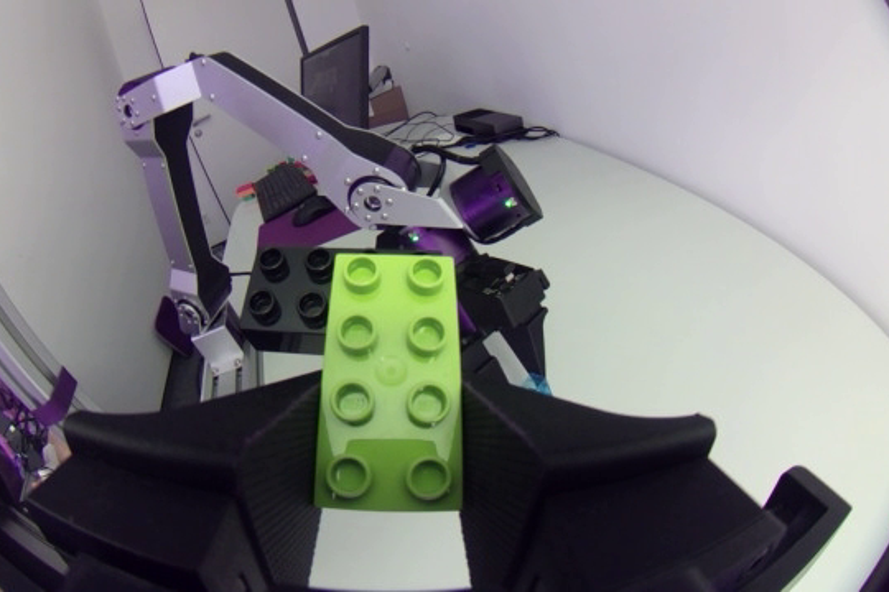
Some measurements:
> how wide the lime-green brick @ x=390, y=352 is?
Roughly 3.4 centimeters
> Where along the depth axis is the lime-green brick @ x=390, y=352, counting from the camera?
Roughly 9.3 centimeters
